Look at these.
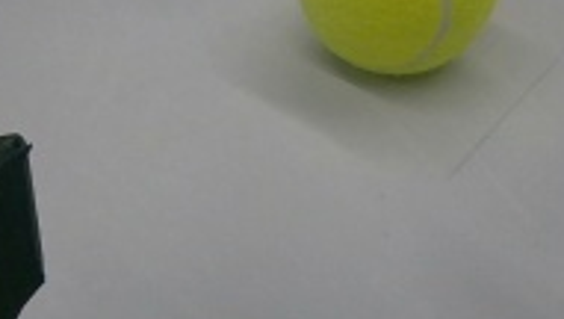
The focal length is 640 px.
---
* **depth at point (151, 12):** 10.0 in.
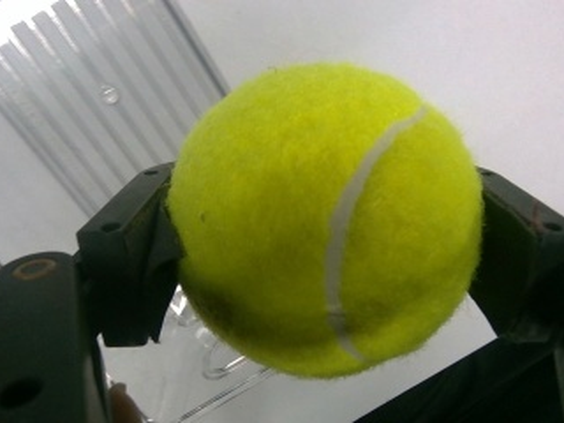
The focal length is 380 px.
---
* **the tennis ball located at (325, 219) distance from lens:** 2.7 in.
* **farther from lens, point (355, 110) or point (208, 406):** Point (208, 406).
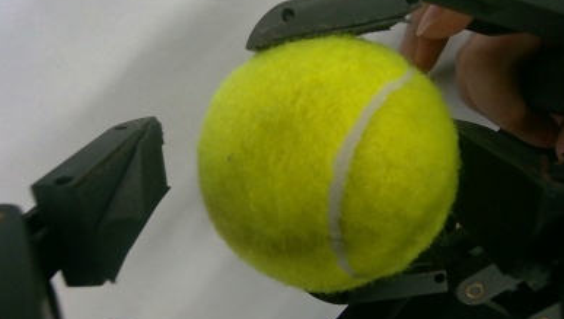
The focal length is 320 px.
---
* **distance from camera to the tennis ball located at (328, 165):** 2.4 in.
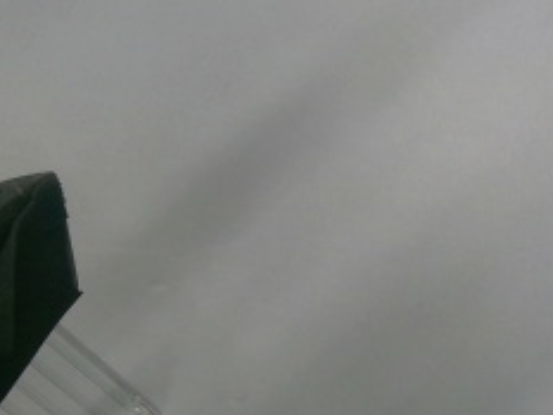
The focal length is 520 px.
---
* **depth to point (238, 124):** 7.0 in.
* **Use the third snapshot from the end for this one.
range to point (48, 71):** 7.0 in.
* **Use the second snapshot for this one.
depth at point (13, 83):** 6.9 in.
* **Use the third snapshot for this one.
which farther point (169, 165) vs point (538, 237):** Point (169, 165).
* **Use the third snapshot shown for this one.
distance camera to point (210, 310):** 7.1 in.
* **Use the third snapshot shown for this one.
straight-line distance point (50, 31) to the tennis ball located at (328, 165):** 5.5 in.
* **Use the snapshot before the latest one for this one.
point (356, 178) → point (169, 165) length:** 4.6 in.
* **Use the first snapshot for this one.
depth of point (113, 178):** 7.3 in.
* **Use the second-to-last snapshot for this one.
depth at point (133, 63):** 5.6 in.
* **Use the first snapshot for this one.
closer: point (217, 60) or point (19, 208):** Point (19, 208).
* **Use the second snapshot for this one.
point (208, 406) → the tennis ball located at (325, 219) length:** 8.4 in.
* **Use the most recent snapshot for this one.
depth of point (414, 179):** 7.3 in.
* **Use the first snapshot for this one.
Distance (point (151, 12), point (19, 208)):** 7.2 in.
